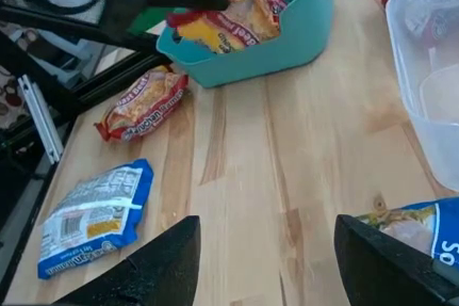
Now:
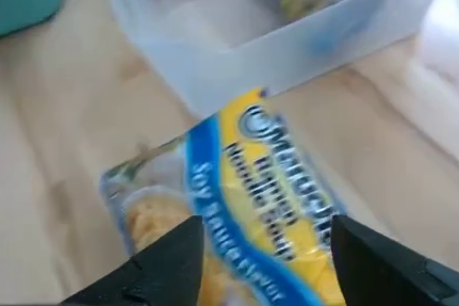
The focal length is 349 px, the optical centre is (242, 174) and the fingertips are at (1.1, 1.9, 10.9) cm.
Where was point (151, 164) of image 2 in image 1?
[397, 227]
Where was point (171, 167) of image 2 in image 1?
[418, 236]
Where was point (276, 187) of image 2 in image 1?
out of view
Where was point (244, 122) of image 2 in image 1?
out of view
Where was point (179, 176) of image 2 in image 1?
[426, 248]
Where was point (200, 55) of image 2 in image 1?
out of view
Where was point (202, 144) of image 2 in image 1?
[457, 222]
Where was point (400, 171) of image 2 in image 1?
out of view
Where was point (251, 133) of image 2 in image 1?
out of view
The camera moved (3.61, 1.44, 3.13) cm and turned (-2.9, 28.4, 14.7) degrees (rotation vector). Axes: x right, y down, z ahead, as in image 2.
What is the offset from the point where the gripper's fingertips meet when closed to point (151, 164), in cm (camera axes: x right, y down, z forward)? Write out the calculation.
Same point in image 1: (397, 227)
Lens distortion: small
With the camera's turn undone = (397, 227) rotated by (2.9, -28.4, -14.7) degrees = (222, 189)
Shift in x = 222 - 151 = 71 px
Pixels from centre = 222 - 242 = -20 px
Depth = (focal length * move right - pixels from centre * move ahead) / shift = (349 * 3.61 - (-20) * 3.13) / 71 = (1259.89 - (-62.6)) / 71 = 1322.49 / 71 = 18.6 cm
Right of the camera = (x - centre x) * depth / focal length = (151 - 242) * 18.6 / 349 = -4.8 cm
Down from the camera = (y - centre y) * depth / focal length = (164 - 174) * 18.6 / 349 = -0.5 cm
From the fingertips = (right, down, depth) - fingertips = (-4.8, -0.5, 18.6) - (1.1, 1.9, 10.9) = (-5.9, -2.4, 7.7) cm
If I closed now, would that point be between the fingertips? no
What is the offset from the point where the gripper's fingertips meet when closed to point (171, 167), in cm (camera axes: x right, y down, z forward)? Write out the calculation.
Same point in image 1: (418, 236)
Lens distortion: small
With the camera's turn undone = (418, 236) rotated by (2.9, -28.4, -14.7) degrees = (240, 191)
Shift in x = 240 - 171 = 69 px
Pixels from centre = 240 - 242 = -2 px
Depth = (focal length * move right - pixels from centre * move ahead) / shift = (349 * 3.61 - (-2) * 3.13) / 69 = (1259.89 - (-6.26)) / 69 = 1266.15 / 69 = 18.4 cm
Right of the camera = (x - centre x) * depth / focal length = (171 - 242) * 18.4 / 349 = -3.7 cm
Down from the camera = (y - centre y) * depth / focal length = (167 - 174) * 18.4 / 349 = -0.4 cm
From the fingertips = (right, down, depth) - fingertips = (-3.7, -0.4, 18.4) - (1.1, 1.9, 10.9) = (-4.8, -2.3, 7.5) cm
If I closed now, would that point be between the fingertips? no
